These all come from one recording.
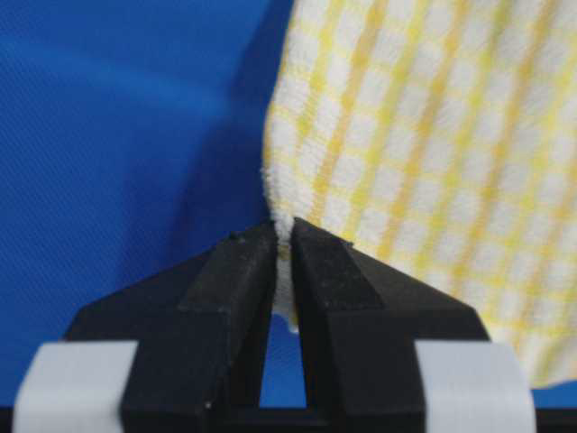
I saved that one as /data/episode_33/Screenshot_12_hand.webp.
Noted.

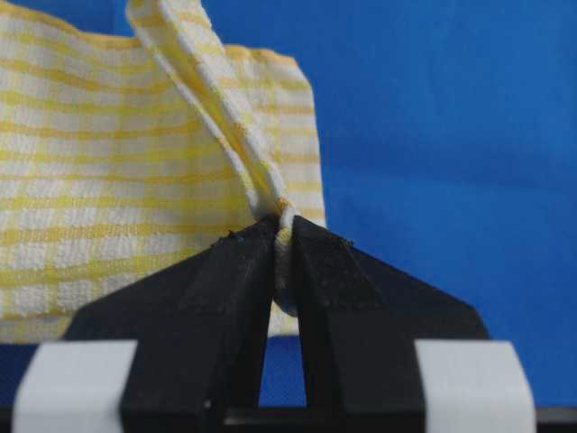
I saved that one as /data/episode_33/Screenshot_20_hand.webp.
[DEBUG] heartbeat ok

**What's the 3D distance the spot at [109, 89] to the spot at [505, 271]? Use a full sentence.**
Between the spot at [109, 89] and the spot at [505, 271], the distance is 19.1 centimeters.

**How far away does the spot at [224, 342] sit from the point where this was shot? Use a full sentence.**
The camera sees the spot at [224, 342] at a depth of 8.6 centimeters.

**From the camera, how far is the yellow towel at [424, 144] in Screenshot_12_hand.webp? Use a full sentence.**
Looking through the camera, the yellow towel at [424, 144] in Screenshot_12_hand.webp is about 17.5 centimeters away.

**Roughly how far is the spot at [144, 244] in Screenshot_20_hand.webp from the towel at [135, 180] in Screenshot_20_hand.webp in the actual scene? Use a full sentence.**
The direct distance between the spot at [144, 244] in Screenshot_20_hand.webp and the towel at [135, 180] in Screenshot_20_hand.webp works out to 2.8 centimeters.

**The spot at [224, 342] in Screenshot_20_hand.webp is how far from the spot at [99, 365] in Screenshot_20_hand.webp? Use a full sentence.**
The distance separating the spot at [99, 365] in Screenshot_20_hand.webp and the spot at [224, 342] in Screenshot_20_hand.webp is roughly 2.0 centimeters.

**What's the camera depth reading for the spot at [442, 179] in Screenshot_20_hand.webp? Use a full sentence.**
The z-distance from the camera to the spot at [442, 179] in Screenshot_20_hand.webp is 27.1 centimeters.

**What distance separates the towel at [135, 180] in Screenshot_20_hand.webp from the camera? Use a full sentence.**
The picture puts the towel at [135, 180] in Screenshot_20_hand.webp at a depth of 21.1 centimeters.

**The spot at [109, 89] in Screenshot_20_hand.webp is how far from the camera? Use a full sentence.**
The distance from the camera to the spot at [109, 89] in Screenshot_20_hand.webp is 23.2 centimeters.

